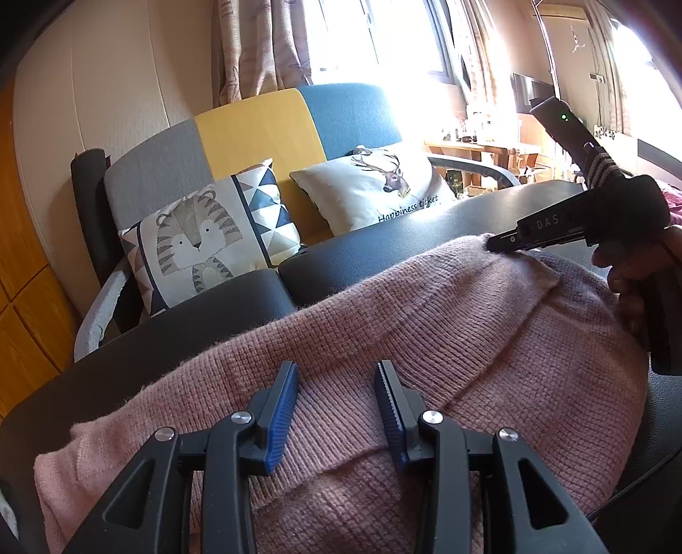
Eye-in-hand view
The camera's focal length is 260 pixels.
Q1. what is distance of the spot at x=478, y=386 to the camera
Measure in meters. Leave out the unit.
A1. 0.102

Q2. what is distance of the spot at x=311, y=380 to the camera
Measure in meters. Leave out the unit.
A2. 0.119

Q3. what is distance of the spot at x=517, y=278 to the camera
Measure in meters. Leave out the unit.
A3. 0.148

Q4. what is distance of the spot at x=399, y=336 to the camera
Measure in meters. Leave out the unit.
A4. 0.130

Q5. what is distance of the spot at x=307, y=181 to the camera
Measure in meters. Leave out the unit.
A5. 0.723

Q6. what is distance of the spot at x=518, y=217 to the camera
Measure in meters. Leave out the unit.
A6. 0.313

